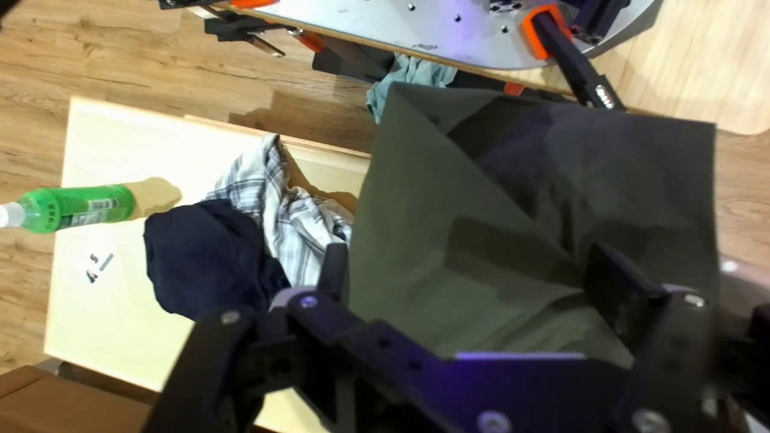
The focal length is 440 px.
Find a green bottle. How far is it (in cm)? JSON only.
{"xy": [52, 209], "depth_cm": 62.6}
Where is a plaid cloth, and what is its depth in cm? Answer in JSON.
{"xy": [305, 221], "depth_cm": 63.3}
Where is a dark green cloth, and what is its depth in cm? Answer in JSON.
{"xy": [605, 187], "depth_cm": 17.7}
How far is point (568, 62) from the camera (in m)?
0.328
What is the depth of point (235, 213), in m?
0.690
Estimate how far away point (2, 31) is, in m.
1.327
